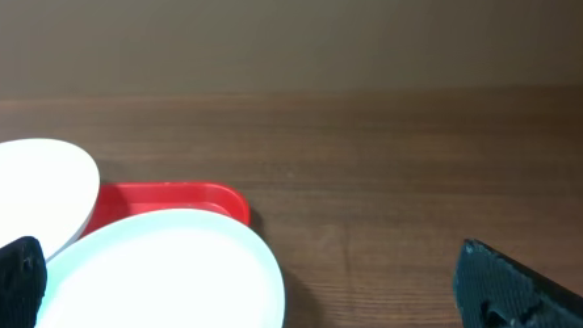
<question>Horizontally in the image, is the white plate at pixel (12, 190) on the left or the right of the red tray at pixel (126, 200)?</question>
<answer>Left</answer>
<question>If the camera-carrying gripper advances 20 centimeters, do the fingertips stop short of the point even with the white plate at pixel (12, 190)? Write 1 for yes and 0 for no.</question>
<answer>1</answer>
